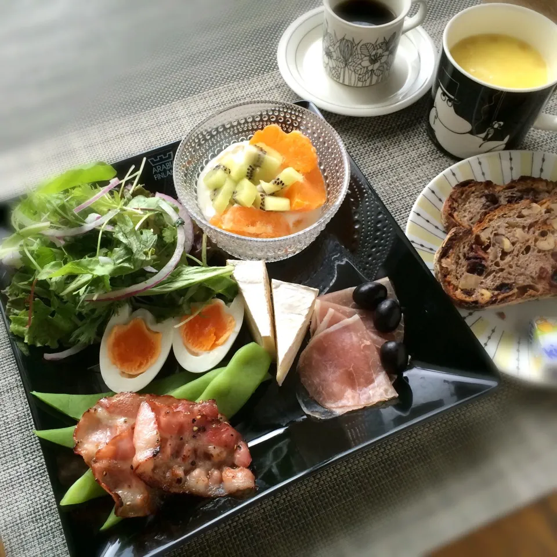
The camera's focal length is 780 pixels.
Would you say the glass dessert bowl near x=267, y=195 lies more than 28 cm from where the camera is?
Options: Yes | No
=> Yes
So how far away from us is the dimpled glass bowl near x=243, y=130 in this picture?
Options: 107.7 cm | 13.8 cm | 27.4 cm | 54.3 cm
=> 54.3 cm
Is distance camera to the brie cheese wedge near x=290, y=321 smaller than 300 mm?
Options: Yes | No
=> No
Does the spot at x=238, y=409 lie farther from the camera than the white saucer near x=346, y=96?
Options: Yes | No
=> No
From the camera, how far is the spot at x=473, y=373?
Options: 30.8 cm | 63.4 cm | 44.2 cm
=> 44.2 cm
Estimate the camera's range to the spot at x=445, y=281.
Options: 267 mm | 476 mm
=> 476 mm
